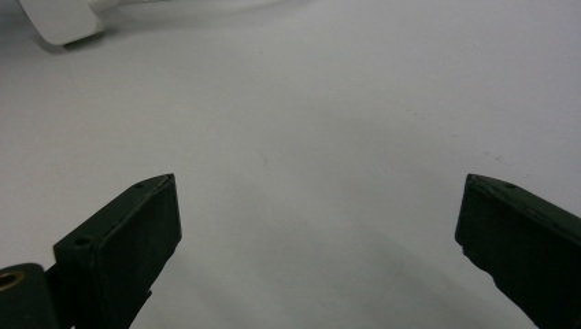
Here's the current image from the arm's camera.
If you stretched a string from the surface at (261, 67) straight to the surface at (517, 215), how long would it be in inches? No need to be exact.
roughly 6 in
What is the depth value of the surface at (555, 202) in inches? No need to be exact.
roughly 5 in
What's the camera depth reading for the surface at (509, 244) in inches? No need to be exact.
roughly 3 in
what depth is the surface at (261, 67) at
(Unit: inches) No need to be exact.
roughly 8 in
Which is closer to the camera if you compare the surface at (451, 169) and the surface at (517, 215)?
the surface at (517, 215)
Compared with the surface at (337, 284), is the surface at (81, 156) closer to the camera? (yes/no)
no
Estimate how far the surface at (451, 169) lies from the surface at (555, 202) in the physical scene. (Unit: inches) No need to be exact.
roughly 2 in
